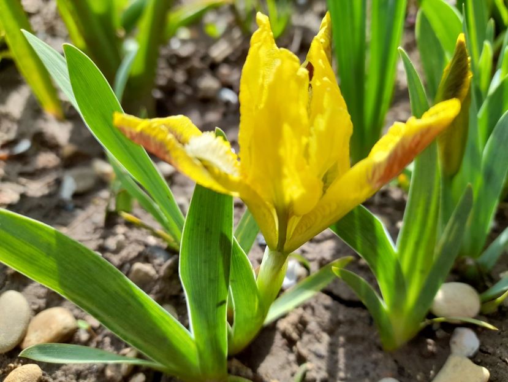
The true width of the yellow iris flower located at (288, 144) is 6 cm.
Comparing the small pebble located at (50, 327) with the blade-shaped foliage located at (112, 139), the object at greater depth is the small pebble.
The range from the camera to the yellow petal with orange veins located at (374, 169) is 14 cm.
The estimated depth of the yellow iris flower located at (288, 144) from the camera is 14 cm.
